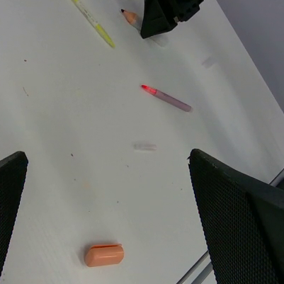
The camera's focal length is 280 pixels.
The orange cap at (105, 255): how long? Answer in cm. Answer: About 4.5 cm.
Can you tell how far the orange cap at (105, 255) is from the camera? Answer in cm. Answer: About 30.1 cm.
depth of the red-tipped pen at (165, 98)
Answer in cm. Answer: About 46.1 cm.
